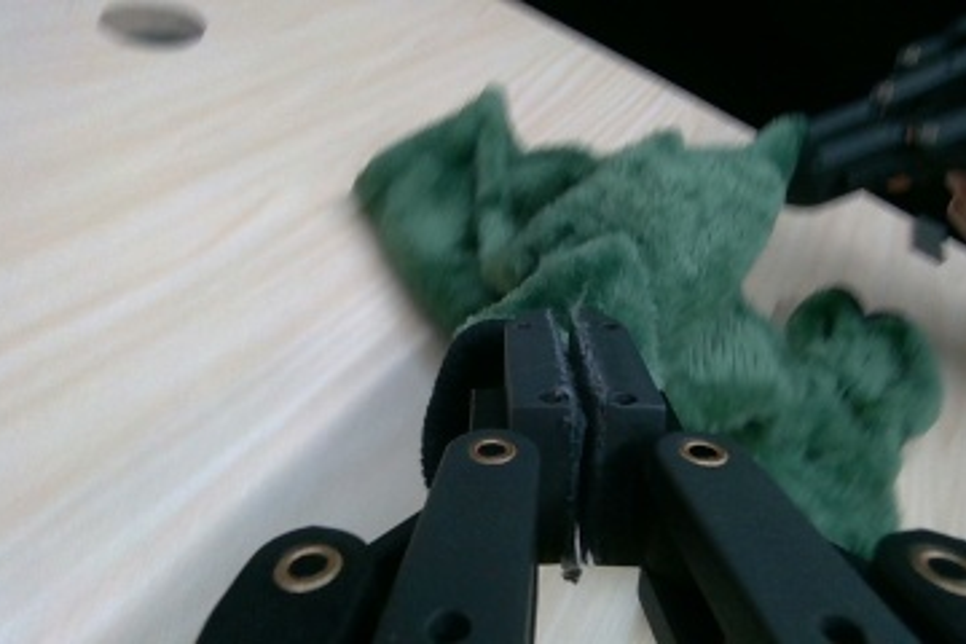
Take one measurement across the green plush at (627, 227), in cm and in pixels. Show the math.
Physical span ≈ 24.7 cm
Edge pixels: (436, 123), (941, 398)
Apparent span = sqrt((941 - 436)^2 + (398 - 123)^2) = 575 px
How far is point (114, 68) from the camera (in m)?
0.281
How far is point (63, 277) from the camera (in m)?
0.200
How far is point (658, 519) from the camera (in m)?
0.074
